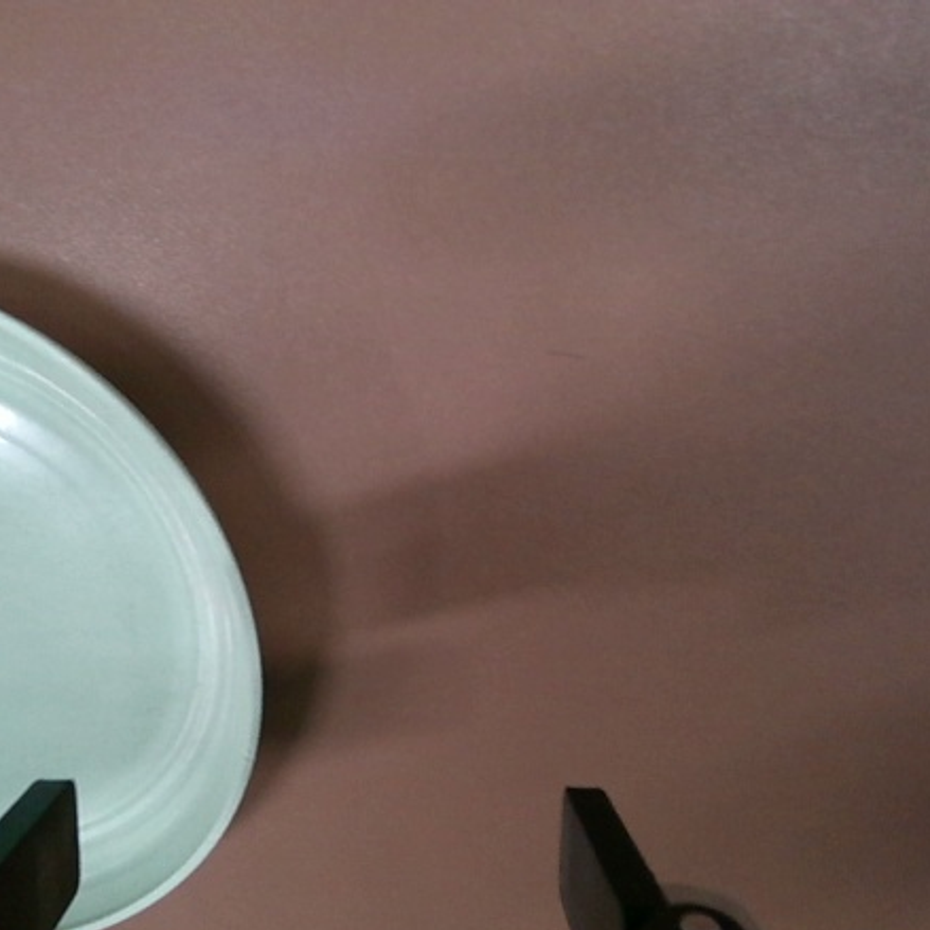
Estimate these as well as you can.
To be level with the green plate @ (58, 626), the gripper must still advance 7.0 cm.
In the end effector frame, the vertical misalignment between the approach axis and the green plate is 2.6 cm up.
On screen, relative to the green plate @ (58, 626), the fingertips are lower.
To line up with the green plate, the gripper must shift left.
